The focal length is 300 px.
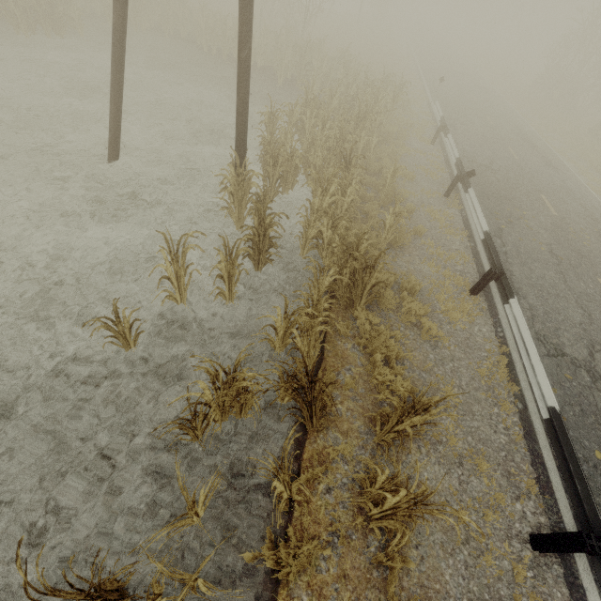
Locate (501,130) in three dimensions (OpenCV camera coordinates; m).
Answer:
(11.67, -9.82, 17.41)

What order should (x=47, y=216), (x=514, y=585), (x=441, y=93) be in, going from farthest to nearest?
(x=441, y=93) → (x=47, y=216) → (x=514, y=585)

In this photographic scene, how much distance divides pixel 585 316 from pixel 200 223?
1004 cm

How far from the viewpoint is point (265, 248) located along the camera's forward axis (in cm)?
620

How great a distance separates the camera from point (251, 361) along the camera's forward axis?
18.1 feet

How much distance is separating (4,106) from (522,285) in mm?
16246

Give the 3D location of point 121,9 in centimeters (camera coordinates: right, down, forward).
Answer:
(-353, -574, 593)

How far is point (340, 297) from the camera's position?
21.1 feet

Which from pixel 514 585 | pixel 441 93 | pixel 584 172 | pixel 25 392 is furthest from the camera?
pixel 441 93

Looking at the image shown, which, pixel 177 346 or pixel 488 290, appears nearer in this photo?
pixel 177 346

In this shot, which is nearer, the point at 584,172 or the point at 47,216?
the point at 47,216

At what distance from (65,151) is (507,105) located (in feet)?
94.4

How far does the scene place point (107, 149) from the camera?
905cm

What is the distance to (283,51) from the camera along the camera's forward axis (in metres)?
17.5

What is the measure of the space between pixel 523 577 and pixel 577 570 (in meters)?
0.87

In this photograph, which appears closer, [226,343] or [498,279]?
[226,343]

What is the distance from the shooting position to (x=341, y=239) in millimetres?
6625

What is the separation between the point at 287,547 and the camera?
3.86 m

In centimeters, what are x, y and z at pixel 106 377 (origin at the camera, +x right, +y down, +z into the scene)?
(-314, 125, 487)

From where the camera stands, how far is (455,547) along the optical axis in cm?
407
